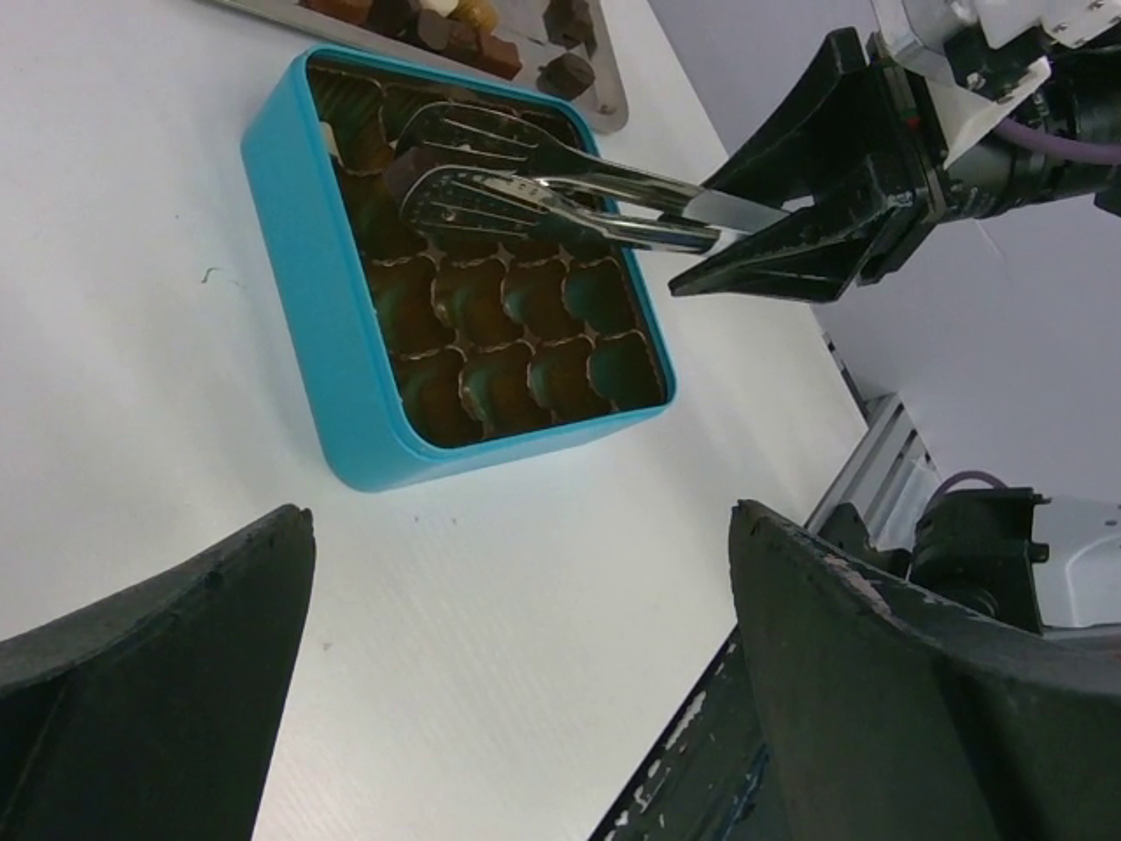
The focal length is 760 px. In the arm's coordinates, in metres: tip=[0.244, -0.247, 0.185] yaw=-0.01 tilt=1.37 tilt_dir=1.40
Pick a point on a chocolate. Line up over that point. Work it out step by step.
Chocolate: pixel (564, 77)
Spot straight below the gripper: (218, 633)
Offset right in the image ≈ 0.165 m
Offset up in the image ≈ 0.385 m
Image right, in the arm's axes = (cos(yaw), sin(yaw)) = (cos(-0.01), sin(-0.01)) = (1.000, -0.010)
Image up, in the arm's axes = (-sin(yaw), cos(yaw)) = (0.010, 1.000)
Move = offset right × image right + offset up × image up = 0.165 × (1.000, -0.010) + 0.385 × (0.010, 1.000) = (0.169, 0.383) m
Goal = tip + move = (0.244, -0.247) + (0.169, 0.383) = (0.413, 0.136) m
Length of the move = √(0.169² + 0.383²) = 0.419 m
Lined up already (within 0.02 m)? 0.419 ≥ 0.02, so no
